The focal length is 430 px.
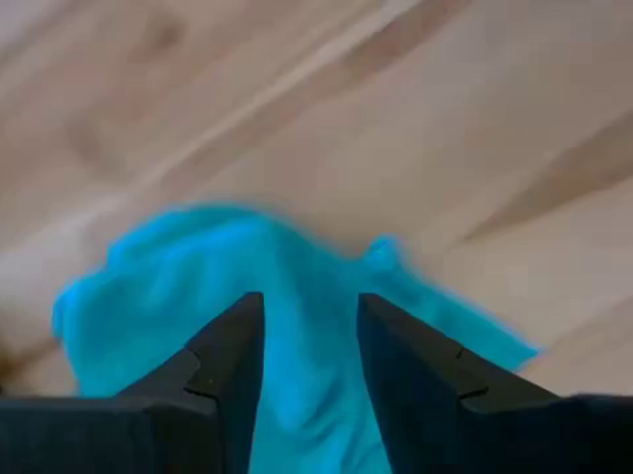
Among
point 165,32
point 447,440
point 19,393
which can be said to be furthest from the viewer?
point 19,393

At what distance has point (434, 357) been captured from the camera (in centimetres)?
7.2

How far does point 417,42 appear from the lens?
196 millimetres

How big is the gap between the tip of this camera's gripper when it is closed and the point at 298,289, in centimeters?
8.8

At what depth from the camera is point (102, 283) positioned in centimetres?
18.9

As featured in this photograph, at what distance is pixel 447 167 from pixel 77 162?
6.85 inches

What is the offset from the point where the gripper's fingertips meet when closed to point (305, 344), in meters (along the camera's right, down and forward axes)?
(-0.006, 0.030, 0.088)

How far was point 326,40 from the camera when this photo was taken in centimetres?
19.2

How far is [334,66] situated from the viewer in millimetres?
195

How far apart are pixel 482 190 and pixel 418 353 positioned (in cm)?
15.6

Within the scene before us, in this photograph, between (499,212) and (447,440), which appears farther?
(499,212)

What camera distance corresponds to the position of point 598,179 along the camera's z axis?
0.215 metres

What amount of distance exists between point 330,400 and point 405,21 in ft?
0.581

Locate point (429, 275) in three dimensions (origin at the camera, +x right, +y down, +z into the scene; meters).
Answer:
(0.055, 0.019, 0.216)

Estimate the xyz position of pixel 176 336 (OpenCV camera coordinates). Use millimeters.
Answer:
(-66, 47, 195)

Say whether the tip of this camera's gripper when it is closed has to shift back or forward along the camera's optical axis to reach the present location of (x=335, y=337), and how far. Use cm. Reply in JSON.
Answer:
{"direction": "forward", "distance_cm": 9.4}

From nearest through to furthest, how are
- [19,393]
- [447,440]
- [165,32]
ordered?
[447,440]
[165,32]
[19,393]

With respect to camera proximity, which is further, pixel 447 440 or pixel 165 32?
pixel 165 32

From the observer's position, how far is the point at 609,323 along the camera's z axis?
9.02 inches

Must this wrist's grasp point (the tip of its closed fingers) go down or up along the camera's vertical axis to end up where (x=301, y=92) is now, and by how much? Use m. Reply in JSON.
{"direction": "up", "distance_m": 0.086}

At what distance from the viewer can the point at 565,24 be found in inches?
7.91

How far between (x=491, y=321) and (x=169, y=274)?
0.523 feet

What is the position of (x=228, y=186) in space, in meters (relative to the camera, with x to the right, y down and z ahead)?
(-0.042, -0.024, 0.199)

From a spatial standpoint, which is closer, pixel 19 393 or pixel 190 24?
pixel 190 24

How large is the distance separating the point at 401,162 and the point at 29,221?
0.589 feet

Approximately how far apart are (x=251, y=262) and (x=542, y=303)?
148 mm

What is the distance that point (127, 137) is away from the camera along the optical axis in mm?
190
